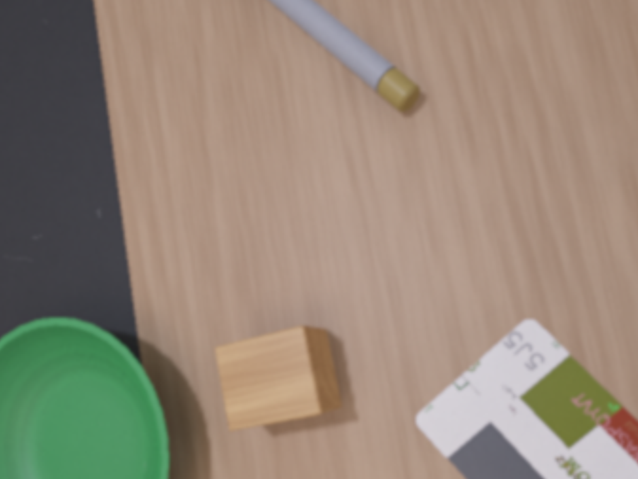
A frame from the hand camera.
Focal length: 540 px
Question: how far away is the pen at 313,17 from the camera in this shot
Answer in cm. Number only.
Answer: 22.3

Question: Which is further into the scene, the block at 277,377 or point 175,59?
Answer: point 175,59

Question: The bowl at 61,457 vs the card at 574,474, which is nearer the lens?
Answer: card

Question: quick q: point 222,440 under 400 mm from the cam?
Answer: Yes.

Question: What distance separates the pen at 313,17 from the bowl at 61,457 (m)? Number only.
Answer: 0.212

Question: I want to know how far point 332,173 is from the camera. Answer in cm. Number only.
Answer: 21.9

